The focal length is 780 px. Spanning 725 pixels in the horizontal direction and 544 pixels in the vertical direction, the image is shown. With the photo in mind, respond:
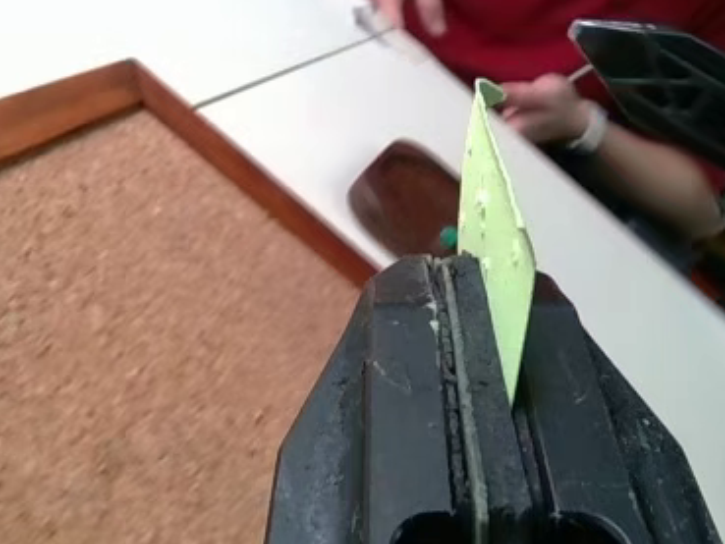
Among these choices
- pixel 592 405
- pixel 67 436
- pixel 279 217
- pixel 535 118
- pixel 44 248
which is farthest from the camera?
pixel 535 118

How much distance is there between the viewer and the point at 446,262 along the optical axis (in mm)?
83

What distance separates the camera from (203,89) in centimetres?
33.8

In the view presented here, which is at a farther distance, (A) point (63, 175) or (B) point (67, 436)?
(A) point (63, 175)

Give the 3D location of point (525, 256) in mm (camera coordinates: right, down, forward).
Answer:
(15, -2, 71)

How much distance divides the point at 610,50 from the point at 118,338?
0.478 ft

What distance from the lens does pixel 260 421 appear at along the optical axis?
197 mm

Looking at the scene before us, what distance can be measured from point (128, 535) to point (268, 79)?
28.5 centimetres

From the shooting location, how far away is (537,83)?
73.0cm

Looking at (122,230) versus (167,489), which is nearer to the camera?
(167,489)

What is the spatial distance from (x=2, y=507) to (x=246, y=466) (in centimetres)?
5.6

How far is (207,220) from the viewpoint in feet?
0.785

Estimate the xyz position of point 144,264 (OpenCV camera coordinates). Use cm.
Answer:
(-5.9, -0.2, 20.9)

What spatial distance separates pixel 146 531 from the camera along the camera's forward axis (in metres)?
0.161

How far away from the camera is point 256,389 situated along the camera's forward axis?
0.204 m

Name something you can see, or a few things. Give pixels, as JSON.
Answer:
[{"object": "note", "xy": [496, 199]}]

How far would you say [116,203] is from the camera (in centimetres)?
21.9
